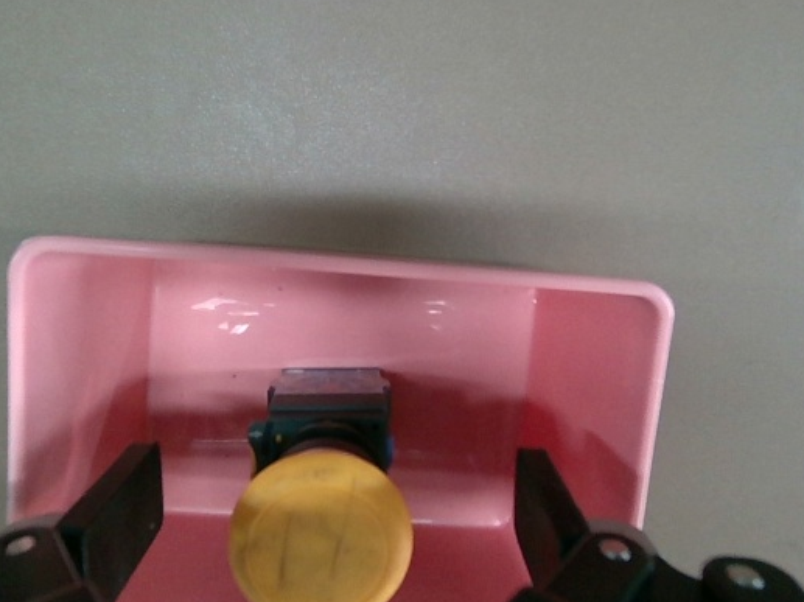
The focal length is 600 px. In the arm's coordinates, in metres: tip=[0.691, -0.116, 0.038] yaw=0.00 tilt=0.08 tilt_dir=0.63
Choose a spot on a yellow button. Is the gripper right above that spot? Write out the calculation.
Yellow button: pixel (321, 537)
Spot straight below the gripper: (343, 462)
Gap right in the image ≈ -0.005 m
Gap up in the image ≈ 0.001 m
Image right, in the arm's axes = (cos(yaw), sin(yaw)) = (cos(0.00), sin(0.00)) = (1.000, 0.000)
Image up, in the arm's axes = (-sin(yaw), cos(yaw)) = (0.000, 1.000)
Move = gap right × image right + gap up × image up = -0.005 × (1.000, 0.000) + 0.001 × (0.000, 1.000) = (-0.005, 0.001) m
New position = tip + move = (0.691, -0.116) + (-0.005, 0.001) = (0.686, -0.115) m
Length of the move = √((-0.005)² + 0.001²) = 0.005 m
Lined up (within 0.02 m)? 0.005 < 0.02, so yes
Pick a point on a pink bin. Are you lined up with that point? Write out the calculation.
Pink bin: pixel (84, 335)
Spot straight below the gripper: (343, 462)
Gap right in the image ≈ -0.064 m
Gap up in the image ≈ 0.038 m
Image right, in the arm's axes = (cos(yaw), sin(yaw)) = (cos(0.00), sin(0.00)) = (1.000, 0.000)
Image up, in the arm's axes = (-sin(yaw), cos(yaw)) = (0.000, 1.000)
Move = gap right × image right + gap up × image up = -0.064 × (1.000, 0.000) + 0.038 × (0.000, 1.000) = (-0.064, 0.038) m
New position = tip + move = (0.691, -0.116) + (-0.064, 0.038) = (0.627, -0.078) m
Length of the move = √((-0.064)² + 0.038²) = 0.074 m
Lined up (within 0.02 m)? 0.074 ≥ 0.02, so no
